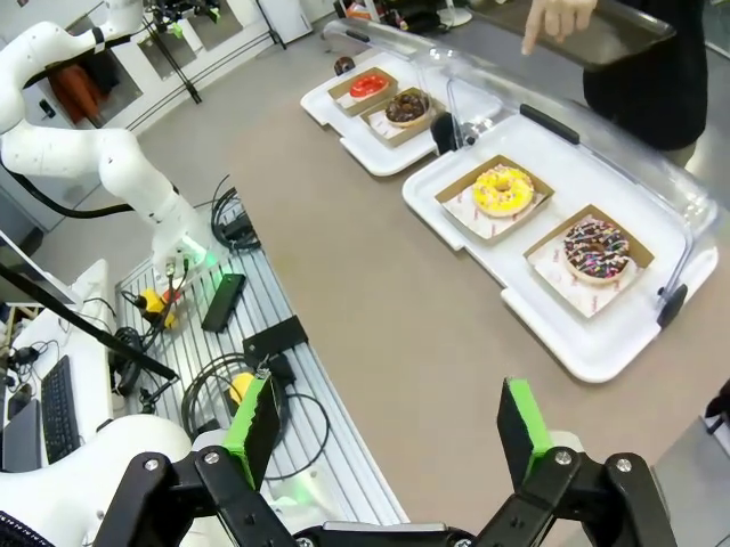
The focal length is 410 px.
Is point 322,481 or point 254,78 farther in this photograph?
point 254,78

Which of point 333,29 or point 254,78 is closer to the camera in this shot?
point 333,29

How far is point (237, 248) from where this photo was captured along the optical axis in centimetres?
100.1

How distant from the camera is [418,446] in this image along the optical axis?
1.568 ft

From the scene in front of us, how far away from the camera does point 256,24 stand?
3636 mm

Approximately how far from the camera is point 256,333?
2.795 feet

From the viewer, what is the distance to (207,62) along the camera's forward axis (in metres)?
3.677

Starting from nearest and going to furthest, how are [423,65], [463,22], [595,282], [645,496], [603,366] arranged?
[645,496]
[603,366]
[595,282]
[423,65]
[463,22]

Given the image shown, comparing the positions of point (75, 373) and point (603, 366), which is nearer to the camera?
point (603, 366)

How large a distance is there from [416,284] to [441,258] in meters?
0.057

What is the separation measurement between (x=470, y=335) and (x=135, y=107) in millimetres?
4470

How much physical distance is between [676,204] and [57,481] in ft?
2.086

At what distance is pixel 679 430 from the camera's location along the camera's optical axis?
0.367 meters

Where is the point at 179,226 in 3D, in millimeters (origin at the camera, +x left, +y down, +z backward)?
(462, -144, -949)

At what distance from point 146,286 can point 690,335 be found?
4.072 feet

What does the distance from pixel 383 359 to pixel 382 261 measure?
0.546ft

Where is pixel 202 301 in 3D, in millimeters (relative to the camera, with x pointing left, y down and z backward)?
(399, 43, -955)

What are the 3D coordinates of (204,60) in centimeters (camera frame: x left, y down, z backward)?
(168.8, -234.7, -365.7)

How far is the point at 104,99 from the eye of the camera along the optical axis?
3.358 m

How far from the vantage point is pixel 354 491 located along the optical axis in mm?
608

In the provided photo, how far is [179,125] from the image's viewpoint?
11.390ft

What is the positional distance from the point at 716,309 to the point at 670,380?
0.132 metres

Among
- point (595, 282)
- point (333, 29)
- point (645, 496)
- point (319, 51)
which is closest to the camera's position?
point (645, 496)
